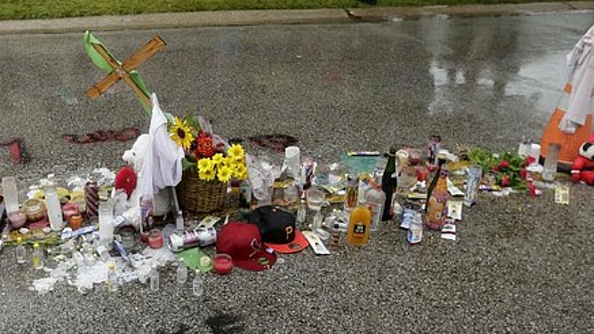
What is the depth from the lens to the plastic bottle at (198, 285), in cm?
372.9
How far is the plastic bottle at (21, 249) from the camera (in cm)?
398.6
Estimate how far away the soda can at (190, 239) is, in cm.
412.9
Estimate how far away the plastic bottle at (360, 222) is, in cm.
422.7
